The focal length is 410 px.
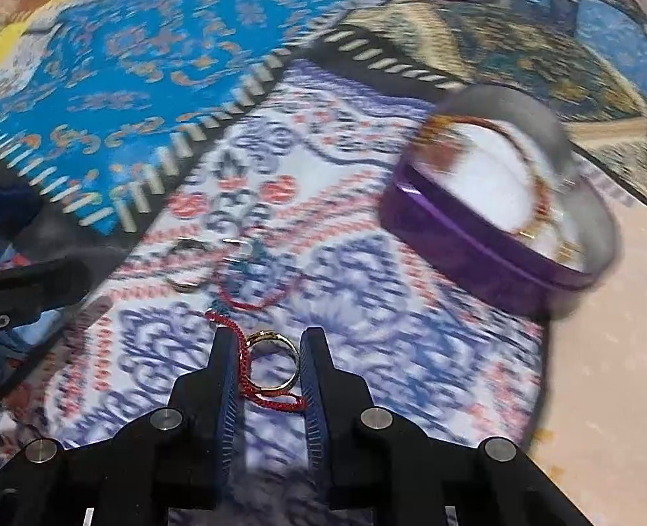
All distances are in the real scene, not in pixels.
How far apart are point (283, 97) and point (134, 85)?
0.08 meters

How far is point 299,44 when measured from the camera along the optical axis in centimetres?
20.7

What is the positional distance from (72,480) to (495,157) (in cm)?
17.5

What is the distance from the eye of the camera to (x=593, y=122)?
0.707 feet

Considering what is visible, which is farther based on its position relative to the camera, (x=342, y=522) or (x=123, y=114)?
(x=123, y=114)

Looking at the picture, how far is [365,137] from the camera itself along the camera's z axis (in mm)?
192

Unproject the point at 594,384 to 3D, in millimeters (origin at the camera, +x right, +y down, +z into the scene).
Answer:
(112, 50, 133)

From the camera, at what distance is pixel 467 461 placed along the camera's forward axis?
7.2cm

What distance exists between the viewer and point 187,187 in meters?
0.17

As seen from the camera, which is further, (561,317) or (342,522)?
(561,317)

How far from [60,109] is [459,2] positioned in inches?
10.70

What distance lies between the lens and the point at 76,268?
0.12 m

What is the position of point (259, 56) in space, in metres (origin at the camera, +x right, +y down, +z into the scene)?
(-0.034, -0.119, 0.212)

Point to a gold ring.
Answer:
[272, 356]

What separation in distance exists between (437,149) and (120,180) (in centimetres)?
13.0

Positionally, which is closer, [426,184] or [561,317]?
[426,184]

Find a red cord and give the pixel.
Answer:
(244,376)

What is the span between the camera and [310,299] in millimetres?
141

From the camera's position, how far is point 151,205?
0.16 m
